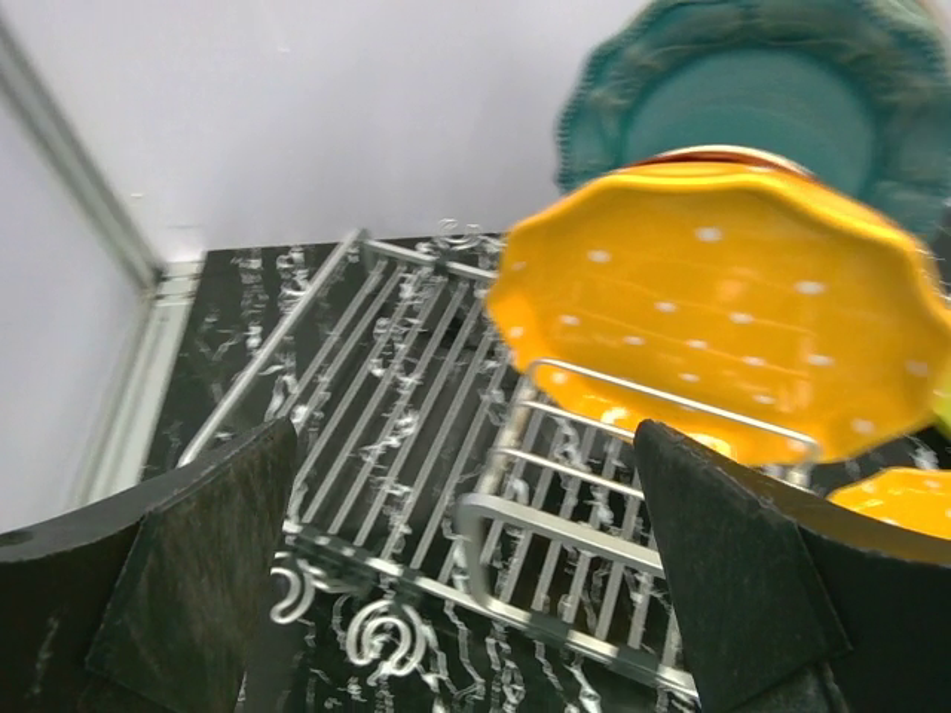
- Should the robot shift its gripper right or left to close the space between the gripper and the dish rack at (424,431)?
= left
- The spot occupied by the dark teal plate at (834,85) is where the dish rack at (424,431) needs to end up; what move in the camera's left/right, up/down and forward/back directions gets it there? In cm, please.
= 22.2 to the right / 19.9 up / 27.2 back
